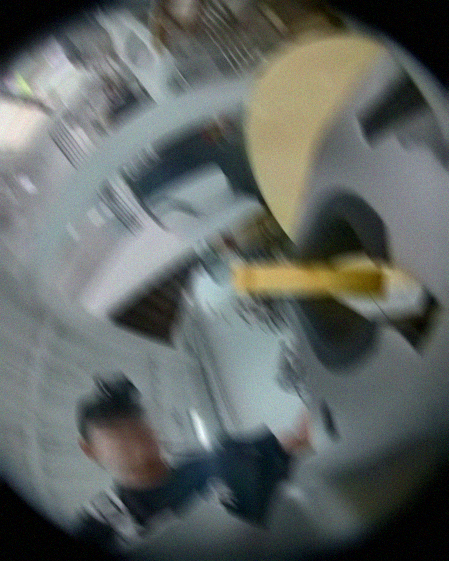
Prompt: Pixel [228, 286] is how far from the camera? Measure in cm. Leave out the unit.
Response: 412.0

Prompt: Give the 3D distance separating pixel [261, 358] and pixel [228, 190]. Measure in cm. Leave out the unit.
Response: 311.6

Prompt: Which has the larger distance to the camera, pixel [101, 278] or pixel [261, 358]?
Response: pixel [261, 358]

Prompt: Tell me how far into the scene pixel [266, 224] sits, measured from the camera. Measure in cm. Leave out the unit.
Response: 118.4

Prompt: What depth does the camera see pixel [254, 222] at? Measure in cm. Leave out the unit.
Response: 111.3

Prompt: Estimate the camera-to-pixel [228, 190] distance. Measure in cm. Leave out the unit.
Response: 112.1

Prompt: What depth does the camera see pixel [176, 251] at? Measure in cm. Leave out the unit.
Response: 111.9

